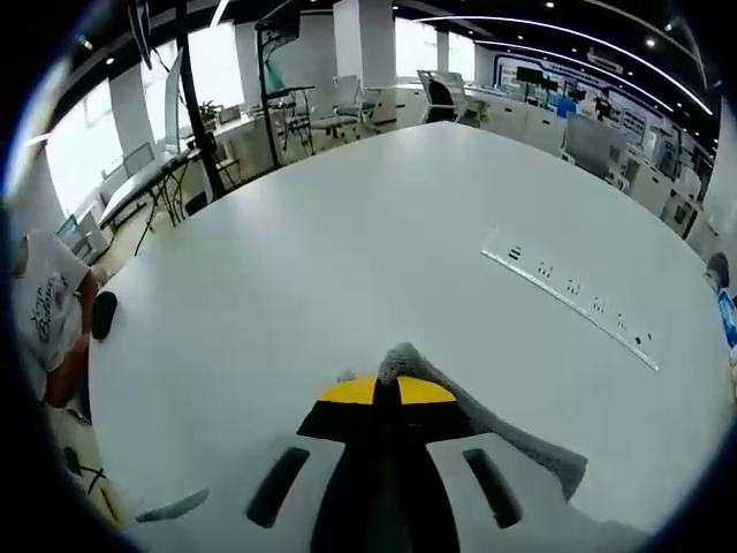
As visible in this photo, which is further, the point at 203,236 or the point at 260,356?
the point at 203,236

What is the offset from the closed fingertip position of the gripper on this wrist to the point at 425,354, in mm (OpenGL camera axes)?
(24, -12, -56)

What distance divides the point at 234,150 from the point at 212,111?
1.977 feet

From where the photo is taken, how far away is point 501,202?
1.118 ft

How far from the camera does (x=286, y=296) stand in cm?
23.1

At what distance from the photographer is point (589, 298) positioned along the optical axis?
0.202 meters

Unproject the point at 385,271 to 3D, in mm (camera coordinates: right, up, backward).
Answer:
(5, -1, -249)

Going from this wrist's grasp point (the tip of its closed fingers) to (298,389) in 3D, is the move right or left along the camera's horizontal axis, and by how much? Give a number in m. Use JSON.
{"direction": "left", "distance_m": 0.075}

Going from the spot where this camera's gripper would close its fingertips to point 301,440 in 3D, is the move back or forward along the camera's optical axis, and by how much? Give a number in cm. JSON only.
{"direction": "back", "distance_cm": 7.1}

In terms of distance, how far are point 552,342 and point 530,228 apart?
179 millimetres

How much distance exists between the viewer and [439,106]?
175.4 cm

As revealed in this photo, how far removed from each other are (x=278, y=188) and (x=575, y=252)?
0.502 m

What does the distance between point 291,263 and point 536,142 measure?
2.428 m

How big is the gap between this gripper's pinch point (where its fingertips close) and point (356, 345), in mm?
72

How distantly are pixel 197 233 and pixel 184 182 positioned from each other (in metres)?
2.173

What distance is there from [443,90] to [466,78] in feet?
13.643

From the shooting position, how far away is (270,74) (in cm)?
105.4

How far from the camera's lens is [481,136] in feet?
2.072

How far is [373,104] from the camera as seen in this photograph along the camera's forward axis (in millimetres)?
2930

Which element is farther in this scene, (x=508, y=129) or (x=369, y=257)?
(x=508, y=129)

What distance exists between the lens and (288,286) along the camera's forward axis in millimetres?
241

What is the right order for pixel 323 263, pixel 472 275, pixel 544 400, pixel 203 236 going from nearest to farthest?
pixel 544 400
pixel 472 275
pixel 323 263
pixel 203 236

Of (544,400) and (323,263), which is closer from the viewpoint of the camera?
(544,400)

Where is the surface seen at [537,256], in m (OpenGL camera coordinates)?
(0.191, 0.017, -0.254)

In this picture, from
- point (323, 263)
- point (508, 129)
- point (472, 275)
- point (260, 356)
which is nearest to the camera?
point (260, 356)

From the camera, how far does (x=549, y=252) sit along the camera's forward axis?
25.7cm

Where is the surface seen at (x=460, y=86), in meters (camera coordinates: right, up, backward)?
(0.819, 1.888, -1.891)
